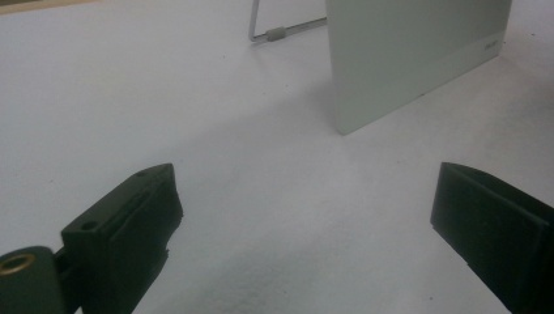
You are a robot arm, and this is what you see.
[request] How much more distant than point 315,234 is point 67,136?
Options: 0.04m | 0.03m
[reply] 0.04m
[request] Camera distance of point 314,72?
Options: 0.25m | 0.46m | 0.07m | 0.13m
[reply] 0.25m
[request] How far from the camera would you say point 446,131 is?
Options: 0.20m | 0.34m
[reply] 0.20m
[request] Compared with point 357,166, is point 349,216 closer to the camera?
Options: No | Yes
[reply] Yes
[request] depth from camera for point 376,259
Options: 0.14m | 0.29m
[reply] 0.14m
